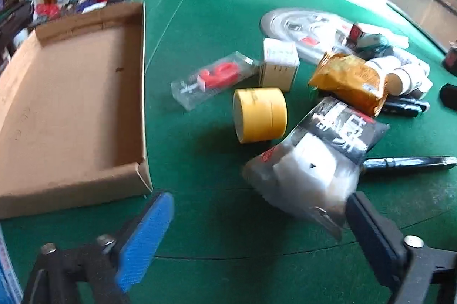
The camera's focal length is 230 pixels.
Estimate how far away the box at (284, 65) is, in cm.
21.6
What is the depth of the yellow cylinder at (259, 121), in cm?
16.8
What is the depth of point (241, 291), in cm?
11.2
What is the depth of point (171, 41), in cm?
27.3
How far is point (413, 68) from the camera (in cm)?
22.8
